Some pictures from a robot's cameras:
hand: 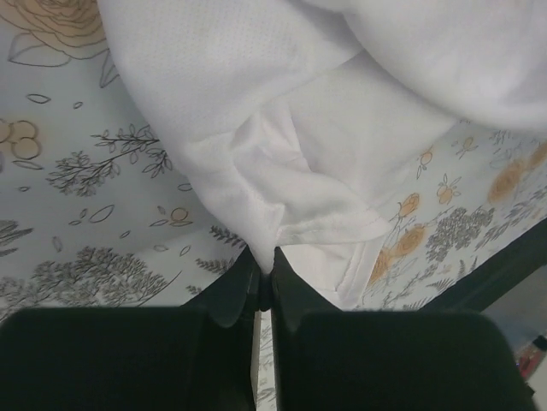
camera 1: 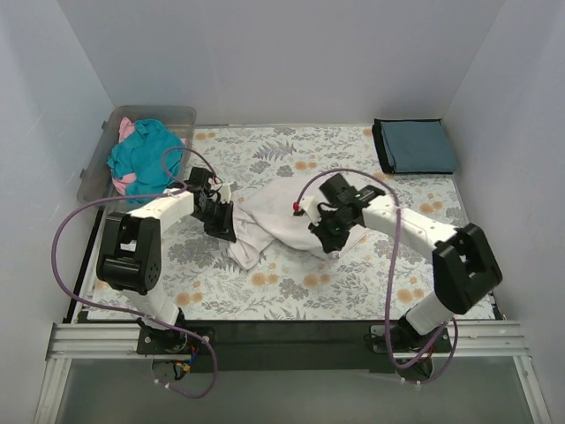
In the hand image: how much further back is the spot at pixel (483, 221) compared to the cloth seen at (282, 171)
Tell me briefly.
Something like 6.7 inches.
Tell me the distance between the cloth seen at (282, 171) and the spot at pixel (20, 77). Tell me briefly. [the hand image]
~3.6 inches
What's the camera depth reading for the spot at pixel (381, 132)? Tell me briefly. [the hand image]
It's about 5.7 inches away.
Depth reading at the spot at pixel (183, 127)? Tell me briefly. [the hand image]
Depth: 4.2 inches.
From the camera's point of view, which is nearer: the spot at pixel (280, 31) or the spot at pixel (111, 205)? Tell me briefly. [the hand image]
It's the spot at pixel (280, 31).
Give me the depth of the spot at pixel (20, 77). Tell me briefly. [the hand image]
That's 4.0 inches.
